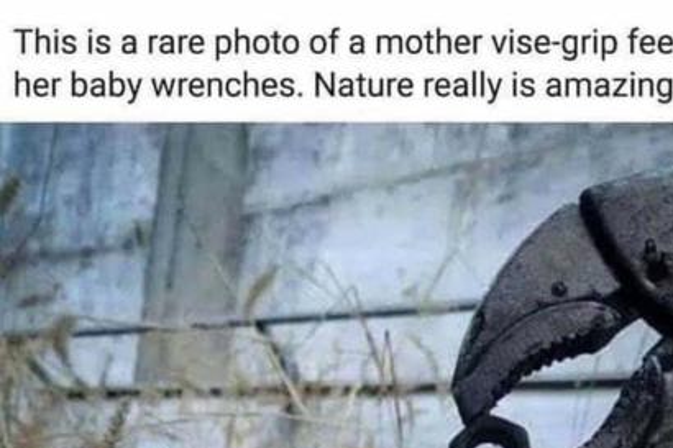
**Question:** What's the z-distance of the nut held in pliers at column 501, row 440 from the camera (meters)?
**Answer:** 0.521 meters.

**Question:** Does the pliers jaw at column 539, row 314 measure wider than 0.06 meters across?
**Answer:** No.

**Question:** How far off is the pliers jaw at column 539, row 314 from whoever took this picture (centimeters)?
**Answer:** Approximately 51.6 centimeters.

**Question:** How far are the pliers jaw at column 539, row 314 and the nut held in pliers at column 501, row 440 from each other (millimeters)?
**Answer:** About 28 millimeters, straight-line.

